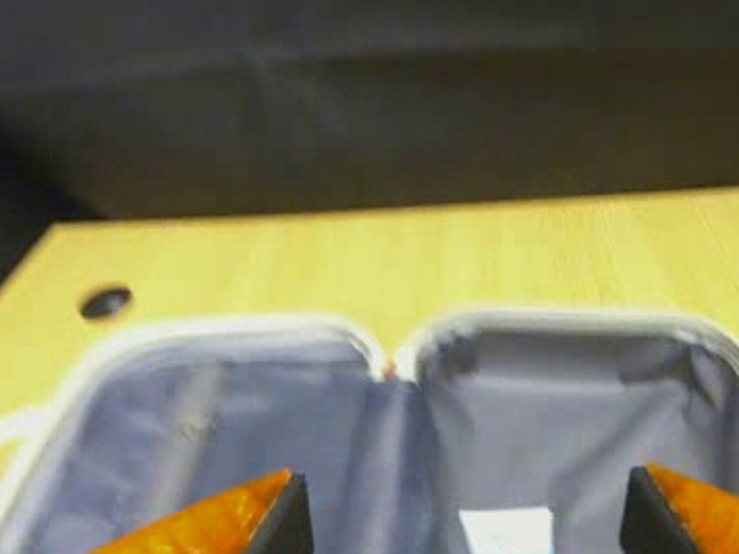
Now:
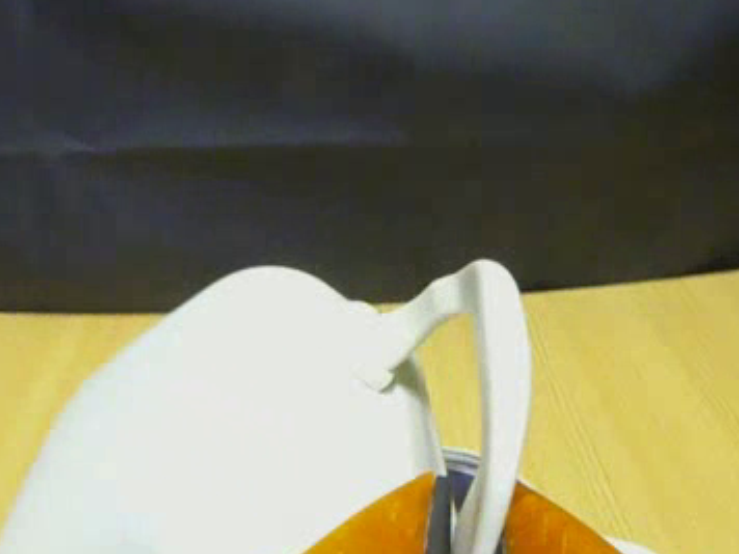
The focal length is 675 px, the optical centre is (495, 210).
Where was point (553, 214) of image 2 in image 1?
[722, 118]
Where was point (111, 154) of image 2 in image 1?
[316, 65]
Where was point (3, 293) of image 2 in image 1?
[195, 203]
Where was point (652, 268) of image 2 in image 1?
out of view
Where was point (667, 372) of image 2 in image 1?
out of view
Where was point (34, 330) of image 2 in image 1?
[231, 234]
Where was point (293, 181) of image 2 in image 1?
[493, 86]
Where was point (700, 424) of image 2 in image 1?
out of view
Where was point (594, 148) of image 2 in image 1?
out of view
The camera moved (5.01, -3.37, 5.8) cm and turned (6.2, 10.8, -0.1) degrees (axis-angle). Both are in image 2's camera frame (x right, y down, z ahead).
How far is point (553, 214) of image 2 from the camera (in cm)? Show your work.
Same point in image 1: (722, 118)
Lens distortion: too large to triangulate
Depth ≈ 58.9 cm
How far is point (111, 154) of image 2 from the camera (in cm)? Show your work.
Same point in image 1: (316, 65)
Lens distortion: too large to triangulate
Depth ≈ 48.4 cm
